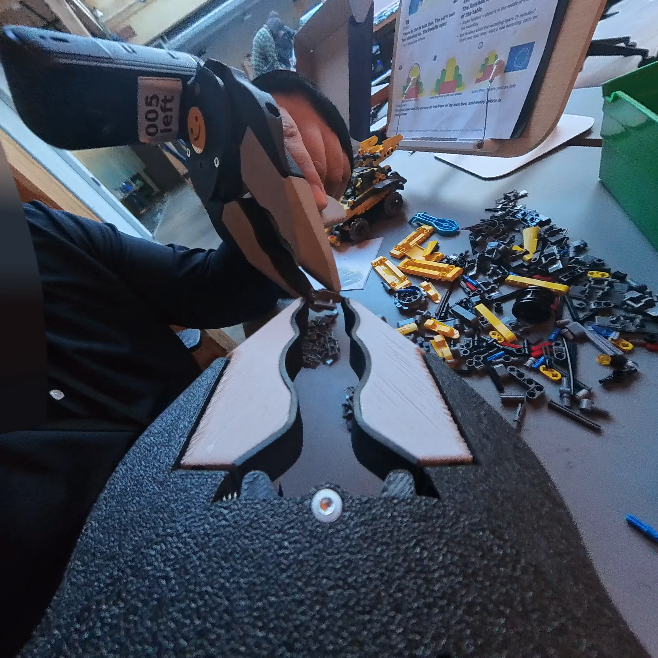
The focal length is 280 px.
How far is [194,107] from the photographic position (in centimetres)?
17.5

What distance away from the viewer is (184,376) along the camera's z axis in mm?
396

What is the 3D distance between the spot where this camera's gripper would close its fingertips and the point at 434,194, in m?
0.453

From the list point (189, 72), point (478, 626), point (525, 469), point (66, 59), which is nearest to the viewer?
point (478, 626)

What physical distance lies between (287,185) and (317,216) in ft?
0.071

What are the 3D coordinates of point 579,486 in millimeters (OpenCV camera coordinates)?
(165, 104, 182)

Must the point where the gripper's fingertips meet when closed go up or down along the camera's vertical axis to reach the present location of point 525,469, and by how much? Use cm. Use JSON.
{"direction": "down", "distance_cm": 4.6}

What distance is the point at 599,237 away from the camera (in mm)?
295

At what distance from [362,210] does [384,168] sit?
9.2cm

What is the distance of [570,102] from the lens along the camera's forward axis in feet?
1.622

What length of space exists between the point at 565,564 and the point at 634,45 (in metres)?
3.035

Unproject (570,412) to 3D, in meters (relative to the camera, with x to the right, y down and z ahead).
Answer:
(0.179, 0.062, 0.204)

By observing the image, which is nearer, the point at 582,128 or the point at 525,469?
the point at 525,469

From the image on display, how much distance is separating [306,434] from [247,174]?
0.244 m

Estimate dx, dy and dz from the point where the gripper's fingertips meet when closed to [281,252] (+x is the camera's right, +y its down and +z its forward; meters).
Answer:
(-0.030, -0.036, 0.025)

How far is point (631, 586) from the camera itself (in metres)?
0.149

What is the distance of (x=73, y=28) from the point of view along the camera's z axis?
3523 mm

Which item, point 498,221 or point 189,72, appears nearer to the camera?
point 189,72

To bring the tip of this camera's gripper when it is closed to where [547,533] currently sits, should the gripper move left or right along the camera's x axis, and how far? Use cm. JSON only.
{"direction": "right", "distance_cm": 4.1}

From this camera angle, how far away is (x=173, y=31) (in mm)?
4592

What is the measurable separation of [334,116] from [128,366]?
1.147 ft

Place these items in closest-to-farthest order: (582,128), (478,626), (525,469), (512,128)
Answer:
1. (478,626)
2. (525,469)
3. (512,128)
4. (582,128)

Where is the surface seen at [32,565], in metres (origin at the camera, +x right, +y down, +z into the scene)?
(-0.237, 0.189, 0.221)

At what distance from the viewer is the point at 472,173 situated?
486 mm

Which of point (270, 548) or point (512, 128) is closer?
point (270, 548)

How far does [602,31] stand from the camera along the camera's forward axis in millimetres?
1966

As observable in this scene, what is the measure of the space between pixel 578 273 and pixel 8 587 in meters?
0.547
